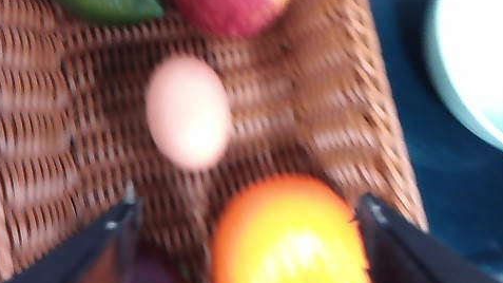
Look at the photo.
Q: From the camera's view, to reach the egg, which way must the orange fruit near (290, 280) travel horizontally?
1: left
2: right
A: 1
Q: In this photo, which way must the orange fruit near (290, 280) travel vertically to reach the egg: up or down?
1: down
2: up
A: 2
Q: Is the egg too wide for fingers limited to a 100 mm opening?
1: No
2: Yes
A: 1
